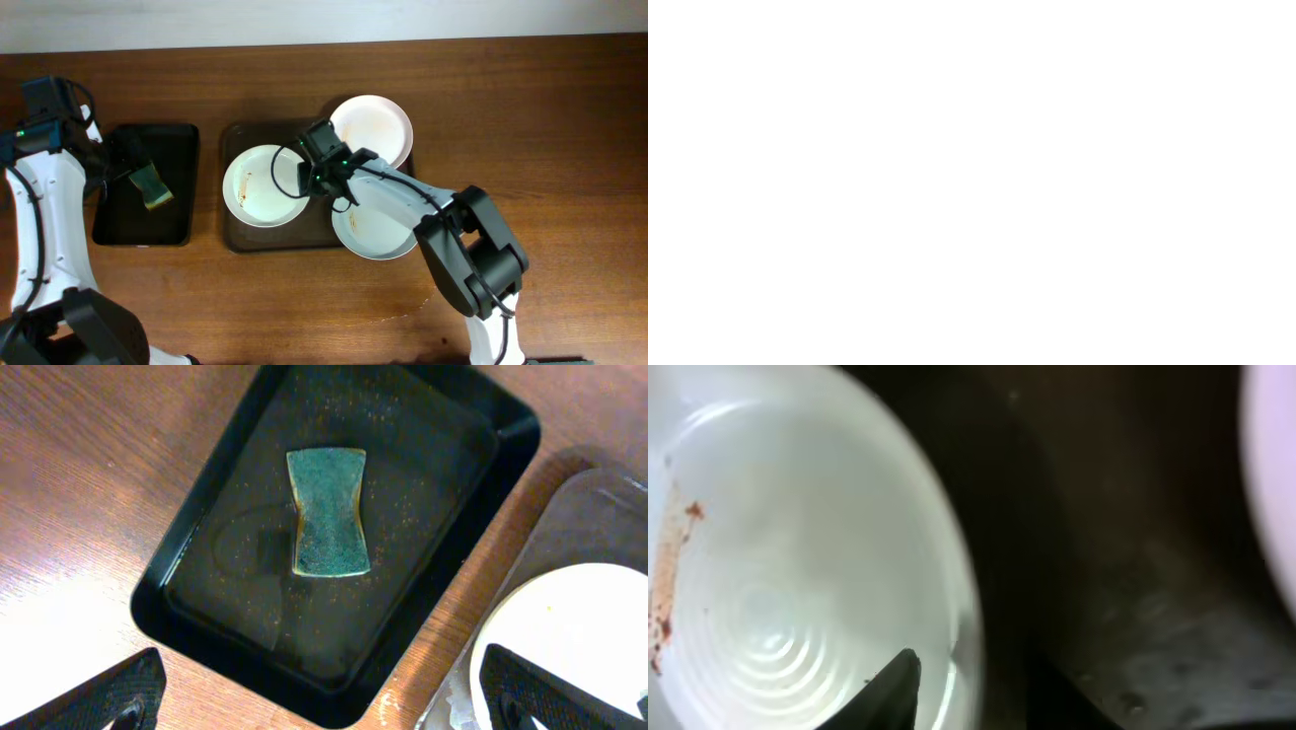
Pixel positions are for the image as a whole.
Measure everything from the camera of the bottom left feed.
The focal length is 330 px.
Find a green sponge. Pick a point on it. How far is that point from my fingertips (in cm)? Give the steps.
Where the fingertips would meet: pixel (322, 665), depth ~ 9.5 cm
Green sponge: pixel (328, 512), depth ~ 23.0 cm
Forward = object depth - fingertip depth = 23.0 - 9.5 = 13.5 cm
Right of the fingertips ~ 0.3 cm
Down from the fingertips ~ -5.9 cm
Total distance = sqrt(forward**2 + right**2 + down**2) = sqrt(13.5**2 + 0.3**2 + (-5.9)**2) = 14.7 cm
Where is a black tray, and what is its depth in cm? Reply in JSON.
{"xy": [425, 477], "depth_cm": 26.3}
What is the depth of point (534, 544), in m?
0.276
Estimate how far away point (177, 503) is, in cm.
25.7
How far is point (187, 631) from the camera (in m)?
0.258
